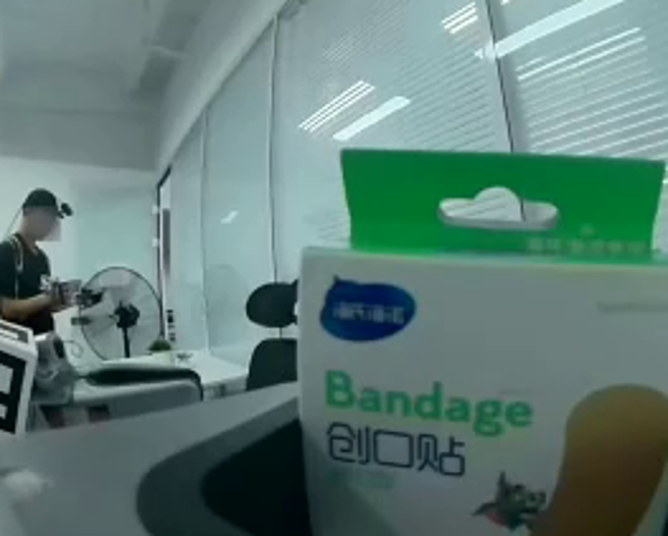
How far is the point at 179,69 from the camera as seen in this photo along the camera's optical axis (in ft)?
10.521

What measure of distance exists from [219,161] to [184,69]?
147.3 centimetres

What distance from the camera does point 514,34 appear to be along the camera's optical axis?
61.5 centimetres

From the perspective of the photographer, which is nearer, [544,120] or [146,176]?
[544,120]

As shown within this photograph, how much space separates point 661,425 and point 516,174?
5.5cm

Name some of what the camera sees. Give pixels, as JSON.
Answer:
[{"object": "fan", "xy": [125, 311]}, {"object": "person", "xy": [29, 270]}]

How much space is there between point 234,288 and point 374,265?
1972mm

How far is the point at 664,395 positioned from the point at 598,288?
2.4 cm

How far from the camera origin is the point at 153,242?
3.958m

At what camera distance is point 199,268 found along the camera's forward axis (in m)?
2.530

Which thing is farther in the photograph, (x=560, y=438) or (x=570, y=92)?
(x=570, y=92)

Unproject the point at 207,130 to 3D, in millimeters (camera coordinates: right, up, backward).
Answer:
(-813, 803, -2383)

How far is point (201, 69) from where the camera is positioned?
2.525 meters

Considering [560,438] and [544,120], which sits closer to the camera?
[560,438]

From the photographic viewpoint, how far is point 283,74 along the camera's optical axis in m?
1.484

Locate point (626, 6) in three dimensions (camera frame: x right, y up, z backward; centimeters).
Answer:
(45.9, 44.3, -41.8)

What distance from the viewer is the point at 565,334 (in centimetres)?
5.6

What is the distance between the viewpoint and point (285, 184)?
4.781 ft
